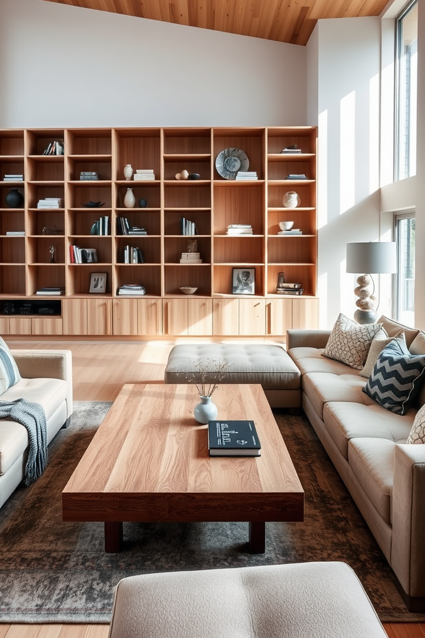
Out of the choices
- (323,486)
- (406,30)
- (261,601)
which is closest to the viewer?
(261,601)

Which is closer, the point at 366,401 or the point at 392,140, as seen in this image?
the point at 366,401

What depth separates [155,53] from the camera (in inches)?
243

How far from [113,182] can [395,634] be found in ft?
17.6

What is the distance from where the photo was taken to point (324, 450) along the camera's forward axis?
3164 millimetres

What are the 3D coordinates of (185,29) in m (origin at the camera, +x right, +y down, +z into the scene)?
(-0.33, -3.56, 6.15)

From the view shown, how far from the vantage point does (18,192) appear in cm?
629

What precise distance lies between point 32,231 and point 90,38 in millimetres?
2480

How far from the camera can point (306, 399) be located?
11.9 ft

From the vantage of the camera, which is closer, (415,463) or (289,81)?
(415,463)

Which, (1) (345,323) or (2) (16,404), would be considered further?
(1) (345,323)

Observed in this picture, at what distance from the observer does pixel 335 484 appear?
276 cm

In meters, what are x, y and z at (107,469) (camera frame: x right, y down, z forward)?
(-0.42, 0.60, 2.11)

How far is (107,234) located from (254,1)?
3.06 meters

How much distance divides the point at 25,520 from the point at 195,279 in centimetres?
446

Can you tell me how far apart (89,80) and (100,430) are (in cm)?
517

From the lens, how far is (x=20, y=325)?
20.5ft

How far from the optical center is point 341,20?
18.5 ft

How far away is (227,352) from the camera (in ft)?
13.7

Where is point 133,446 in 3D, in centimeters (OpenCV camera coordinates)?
(-35, 56, 234)

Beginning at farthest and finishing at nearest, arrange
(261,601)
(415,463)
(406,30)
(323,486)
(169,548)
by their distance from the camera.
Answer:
1. (406,30)
2. (323,486)
3. (169,548)
4. (415,463)
5. (261,601)

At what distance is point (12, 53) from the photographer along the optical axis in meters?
6.14

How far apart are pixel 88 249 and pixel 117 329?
1.08m
